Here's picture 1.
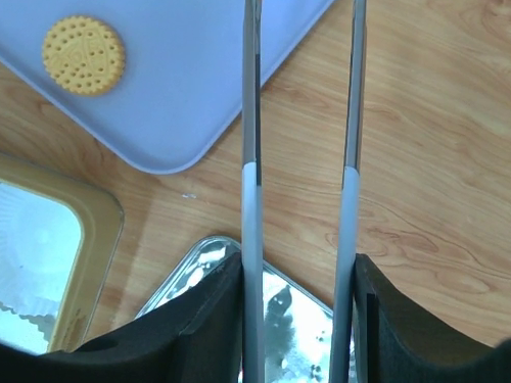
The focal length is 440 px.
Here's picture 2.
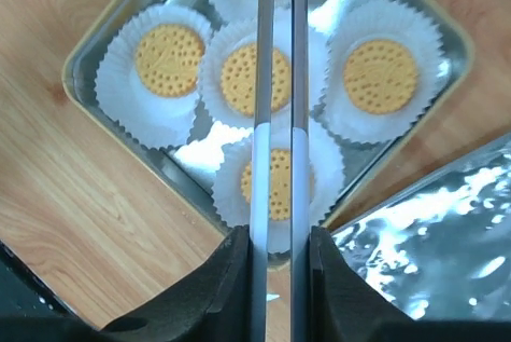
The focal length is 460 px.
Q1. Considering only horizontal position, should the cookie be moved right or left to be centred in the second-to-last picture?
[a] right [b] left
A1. [a] right

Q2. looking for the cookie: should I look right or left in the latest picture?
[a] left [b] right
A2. [b] right

